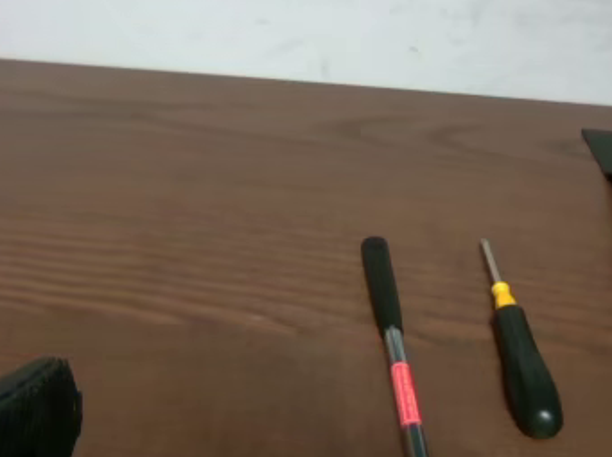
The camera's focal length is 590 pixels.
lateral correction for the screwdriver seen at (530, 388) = right
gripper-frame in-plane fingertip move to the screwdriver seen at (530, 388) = 3.1 inches right / 5.4 inches down
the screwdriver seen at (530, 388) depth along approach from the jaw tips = 5.5 inches
